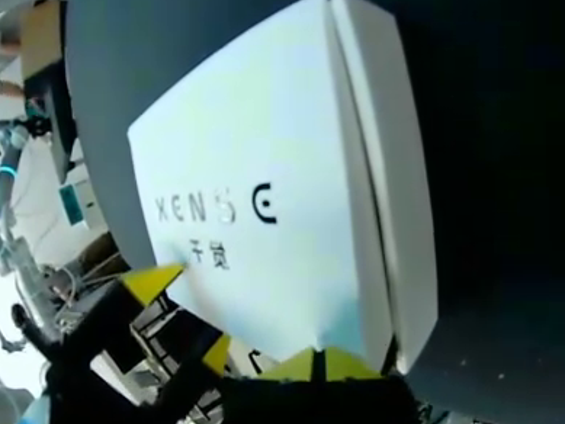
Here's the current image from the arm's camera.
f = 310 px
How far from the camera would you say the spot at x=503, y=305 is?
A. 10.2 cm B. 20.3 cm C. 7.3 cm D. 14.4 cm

A.

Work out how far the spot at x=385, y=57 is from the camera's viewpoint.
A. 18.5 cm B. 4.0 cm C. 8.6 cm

C.

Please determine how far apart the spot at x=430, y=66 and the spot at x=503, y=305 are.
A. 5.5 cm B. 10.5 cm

B.

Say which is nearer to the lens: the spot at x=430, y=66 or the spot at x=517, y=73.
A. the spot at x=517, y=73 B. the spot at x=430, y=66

A.

